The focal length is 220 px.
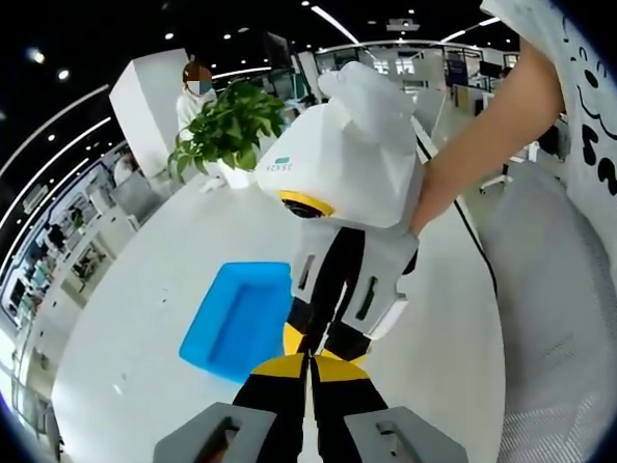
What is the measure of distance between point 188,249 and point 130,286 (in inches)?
9.21

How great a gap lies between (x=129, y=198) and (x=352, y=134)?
8.192 feet

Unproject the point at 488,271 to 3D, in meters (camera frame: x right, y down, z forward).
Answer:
(0.271, 0.055, 0.244)

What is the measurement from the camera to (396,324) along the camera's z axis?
242 millimetres

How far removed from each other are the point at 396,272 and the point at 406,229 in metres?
0.027

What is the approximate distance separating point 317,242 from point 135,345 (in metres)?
0.455

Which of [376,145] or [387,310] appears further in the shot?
[387,310]

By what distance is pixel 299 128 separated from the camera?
10.4 centimetres

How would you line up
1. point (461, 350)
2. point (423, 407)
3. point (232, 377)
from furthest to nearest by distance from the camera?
1. point (232, 377)
2. point (461, 350)
3. point (423, 407)

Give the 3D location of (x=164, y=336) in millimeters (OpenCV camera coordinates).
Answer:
(-269, 191, 309)

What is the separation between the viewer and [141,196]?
1.825 metres

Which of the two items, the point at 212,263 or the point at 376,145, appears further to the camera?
the point at 212,263

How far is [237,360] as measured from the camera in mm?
250

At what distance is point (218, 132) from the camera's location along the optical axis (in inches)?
20.77

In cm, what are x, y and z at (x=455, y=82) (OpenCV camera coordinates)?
(301.1, -315.2, 298.0)

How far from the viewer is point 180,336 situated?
0.303 meters

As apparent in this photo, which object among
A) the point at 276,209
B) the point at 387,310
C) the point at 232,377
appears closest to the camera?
the point at 387,310

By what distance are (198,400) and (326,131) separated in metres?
0.349

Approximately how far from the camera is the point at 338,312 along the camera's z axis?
0.463 ft

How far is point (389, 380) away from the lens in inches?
7.56

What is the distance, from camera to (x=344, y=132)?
0.304 feet

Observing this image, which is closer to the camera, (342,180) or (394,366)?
(342,180)

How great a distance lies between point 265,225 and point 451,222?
0.376 metres
